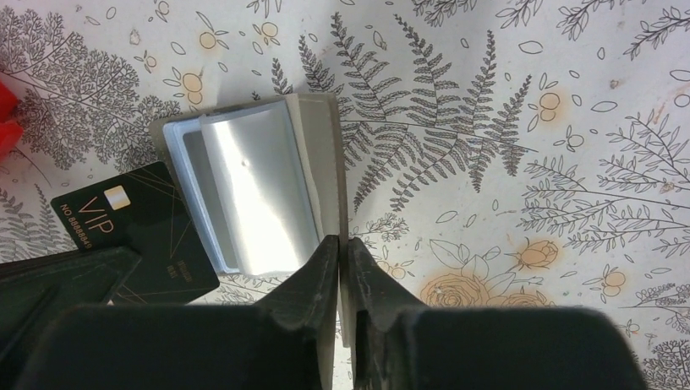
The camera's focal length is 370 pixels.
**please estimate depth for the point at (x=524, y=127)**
179mm

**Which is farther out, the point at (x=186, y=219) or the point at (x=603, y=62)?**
the point at (x=186, y=219)

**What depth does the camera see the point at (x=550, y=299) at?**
211mm

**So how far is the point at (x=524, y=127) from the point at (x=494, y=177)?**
29mm

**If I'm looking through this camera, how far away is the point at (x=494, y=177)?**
191mm

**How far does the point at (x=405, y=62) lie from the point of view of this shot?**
177mm

